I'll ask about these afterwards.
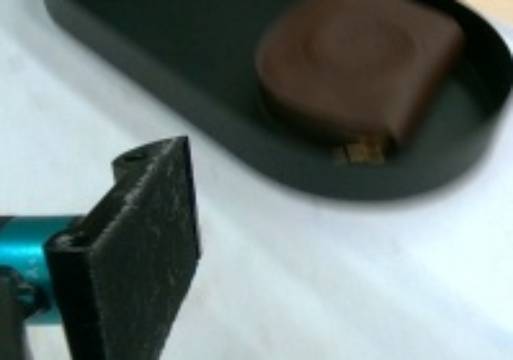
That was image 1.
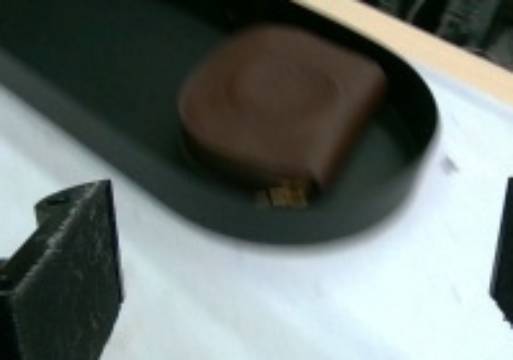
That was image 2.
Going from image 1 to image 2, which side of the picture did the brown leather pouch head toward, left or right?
left
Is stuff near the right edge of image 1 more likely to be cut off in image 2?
no
